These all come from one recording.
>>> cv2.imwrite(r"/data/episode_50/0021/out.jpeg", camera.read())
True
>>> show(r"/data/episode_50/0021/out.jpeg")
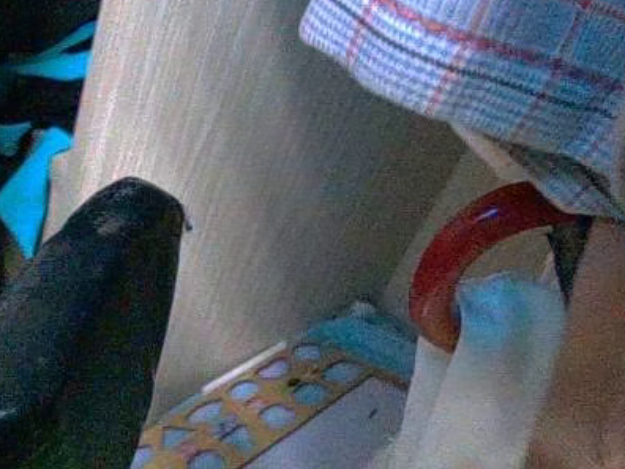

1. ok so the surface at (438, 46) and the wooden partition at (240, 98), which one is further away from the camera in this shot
That would be the wooden partition at (240, 98).
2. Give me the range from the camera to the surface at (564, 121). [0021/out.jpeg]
Roughly 74 millimeters.
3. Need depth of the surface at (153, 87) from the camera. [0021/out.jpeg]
Estimated at 357 millimeters.
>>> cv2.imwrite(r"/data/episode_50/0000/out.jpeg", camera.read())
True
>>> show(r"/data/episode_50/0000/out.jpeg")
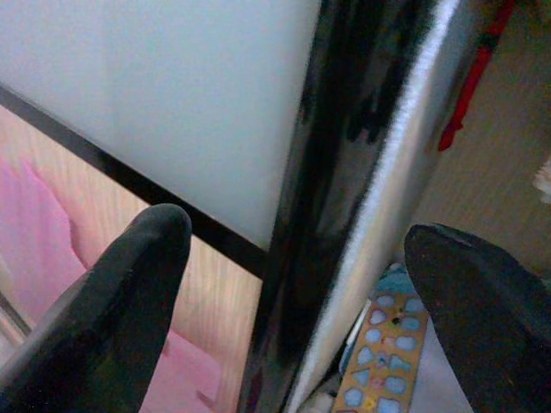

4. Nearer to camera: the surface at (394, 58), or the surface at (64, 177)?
I'd say the surface at (394, 58).
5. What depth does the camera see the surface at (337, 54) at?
The camera is 117 millimeters from the surface at (337, 54).
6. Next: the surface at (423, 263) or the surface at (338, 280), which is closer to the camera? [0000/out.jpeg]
The surface at (423, 263) is closer to the camera.
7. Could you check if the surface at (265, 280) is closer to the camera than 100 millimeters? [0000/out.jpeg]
No
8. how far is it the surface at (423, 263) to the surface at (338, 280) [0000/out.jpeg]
My estimate is 86 millimeters.
